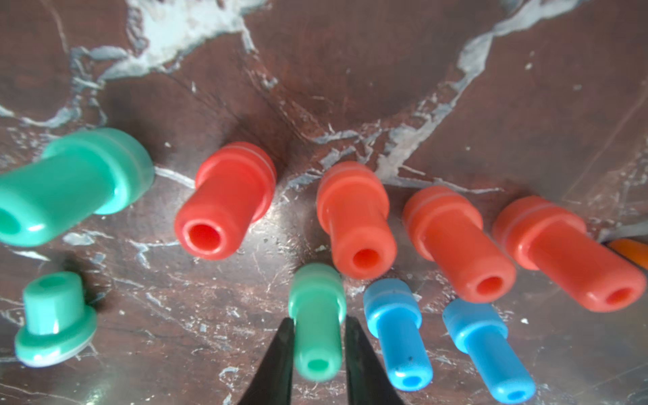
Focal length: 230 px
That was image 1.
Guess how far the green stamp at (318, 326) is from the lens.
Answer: The depth is 0.087 m.
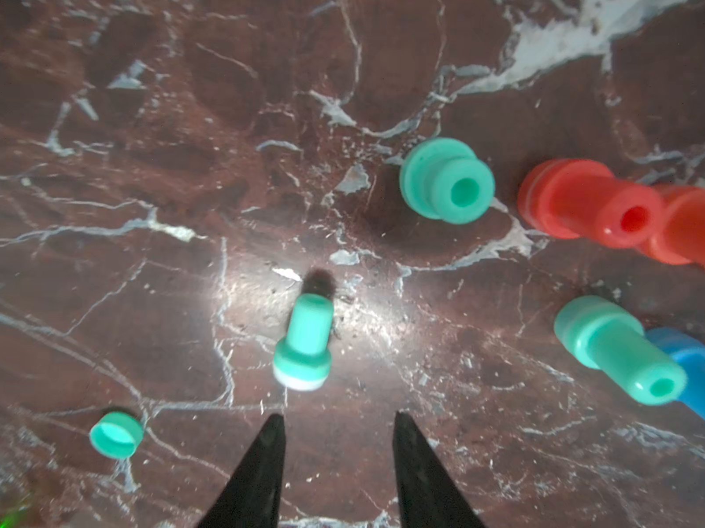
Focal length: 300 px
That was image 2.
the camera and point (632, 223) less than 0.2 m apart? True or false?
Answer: true
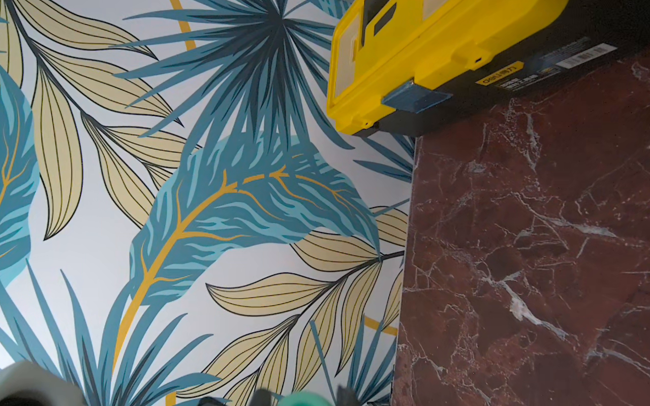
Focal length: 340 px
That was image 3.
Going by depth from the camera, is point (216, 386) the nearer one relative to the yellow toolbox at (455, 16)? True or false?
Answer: false
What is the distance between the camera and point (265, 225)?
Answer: The camera is 0.595 m from point (265, 225).
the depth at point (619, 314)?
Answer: I'd estimate 0.325 m.
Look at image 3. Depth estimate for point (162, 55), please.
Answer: I'd estimate 0.531 m.
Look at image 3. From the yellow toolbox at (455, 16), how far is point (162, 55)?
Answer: It comes to 0.441 m.
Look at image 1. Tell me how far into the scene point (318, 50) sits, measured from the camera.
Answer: The camera is 0.073 m from point (318, 50).
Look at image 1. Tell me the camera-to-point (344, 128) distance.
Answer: I'd say 0.084 m.
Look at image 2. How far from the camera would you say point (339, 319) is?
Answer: Looks like 0.144 m.
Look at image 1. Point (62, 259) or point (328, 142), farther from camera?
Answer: It's point (62, 259).
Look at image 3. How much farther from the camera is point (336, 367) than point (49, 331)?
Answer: It's 0.181 m deeper.
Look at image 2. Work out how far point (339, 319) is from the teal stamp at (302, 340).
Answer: About 0.024 m apart.
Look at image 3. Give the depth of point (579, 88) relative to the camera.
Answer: Around 0.382 m.
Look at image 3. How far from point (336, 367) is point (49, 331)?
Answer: The distance is about 0.474 m.
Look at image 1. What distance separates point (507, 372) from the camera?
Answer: Approximately 0.099 m.
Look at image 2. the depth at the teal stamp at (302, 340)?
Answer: I'd estimate 0.127 m.
